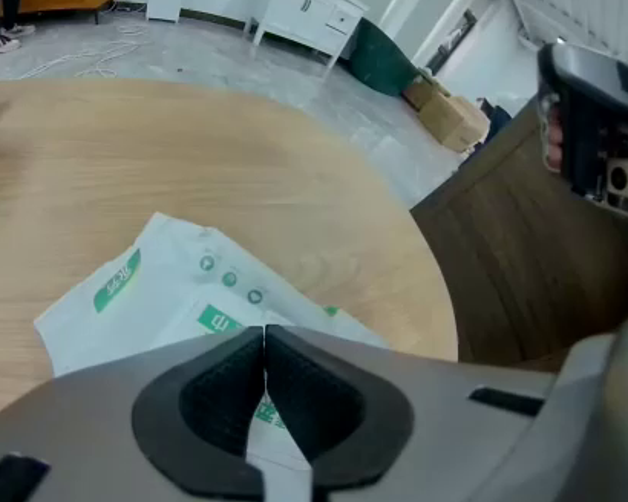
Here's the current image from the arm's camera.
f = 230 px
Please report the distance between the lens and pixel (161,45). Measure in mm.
989 millimetres
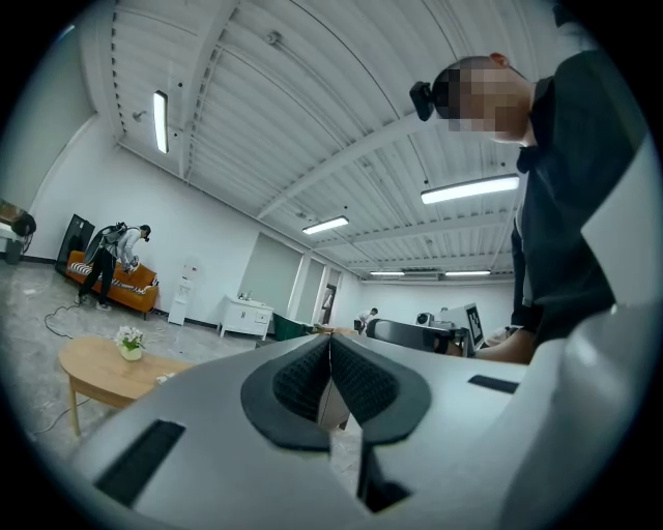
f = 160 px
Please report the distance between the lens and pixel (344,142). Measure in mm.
1619 millimetres
